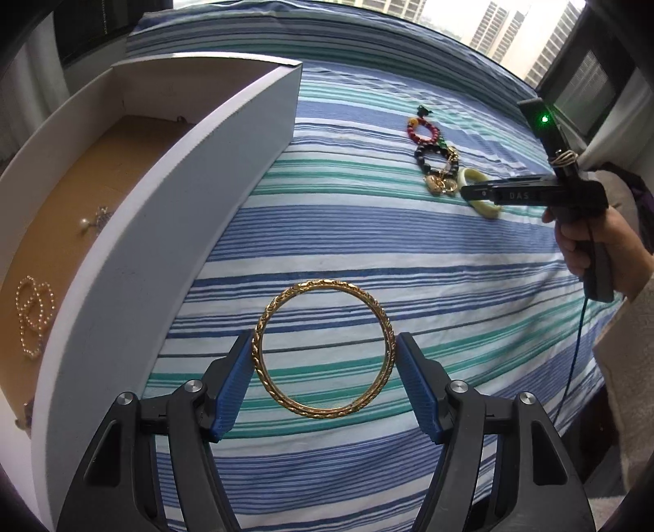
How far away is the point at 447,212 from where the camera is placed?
0.852ft

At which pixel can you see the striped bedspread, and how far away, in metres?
(409, 254), 0.225 metres

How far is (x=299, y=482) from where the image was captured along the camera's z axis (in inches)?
5.19

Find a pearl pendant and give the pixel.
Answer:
(84,221)

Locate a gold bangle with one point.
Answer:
[295, 403]

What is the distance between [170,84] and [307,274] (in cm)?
28.7

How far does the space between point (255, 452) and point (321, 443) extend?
0.05 m

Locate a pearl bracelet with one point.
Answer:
(32,314)

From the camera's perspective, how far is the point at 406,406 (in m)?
0.17

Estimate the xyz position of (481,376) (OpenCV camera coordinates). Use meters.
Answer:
(0.143, 0.096, 0.185)

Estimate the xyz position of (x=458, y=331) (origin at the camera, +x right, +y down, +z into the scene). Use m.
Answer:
(0.121, 0.055, 0.202)

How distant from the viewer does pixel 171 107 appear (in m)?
0.23

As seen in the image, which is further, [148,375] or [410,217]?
[410,217]

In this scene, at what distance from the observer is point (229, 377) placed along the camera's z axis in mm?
75

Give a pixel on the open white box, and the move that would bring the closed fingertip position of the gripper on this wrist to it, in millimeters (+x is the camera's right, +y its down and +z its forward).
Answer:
(171, 229), offset (-88, -59, -5)

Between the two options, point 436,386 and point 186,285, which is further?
point 186,285

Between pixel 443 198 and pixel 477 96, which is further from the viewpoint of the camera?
pixel 477 96

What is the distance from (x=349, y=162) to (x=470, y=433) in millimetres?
269

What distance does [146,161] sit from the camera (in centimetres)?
21.6

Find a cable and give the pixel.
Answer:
(574,363)

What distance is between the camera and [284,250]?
204mm

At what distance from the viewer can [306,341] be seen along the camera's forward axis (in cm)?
17.8

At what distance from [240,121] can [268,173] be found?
0.306ft
